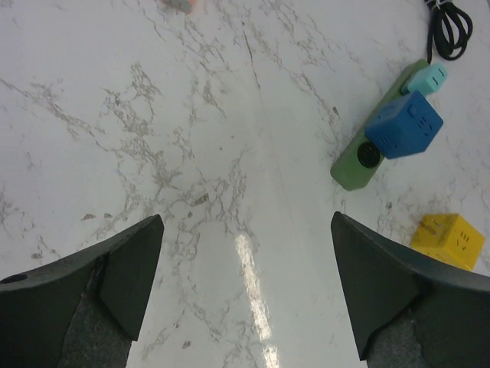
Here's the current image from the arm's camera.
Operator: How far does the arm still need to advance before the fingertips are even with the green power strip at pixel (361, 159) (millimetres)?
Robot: About 207 millimetres.
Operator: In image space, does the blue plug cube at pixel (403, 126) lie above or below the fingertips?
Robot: Above.
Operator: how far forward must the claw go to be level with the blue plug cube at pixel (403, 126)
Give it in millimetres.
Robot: About 204 millimetres.
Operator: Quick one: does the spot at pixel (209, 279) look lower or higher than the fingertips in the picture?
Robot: Lower.
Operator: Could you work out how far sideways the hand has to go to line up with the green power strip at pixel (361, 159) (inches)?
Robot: 6.1 inches right.
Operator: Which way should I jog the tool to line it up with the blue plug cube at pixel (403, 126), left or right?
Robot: Right.
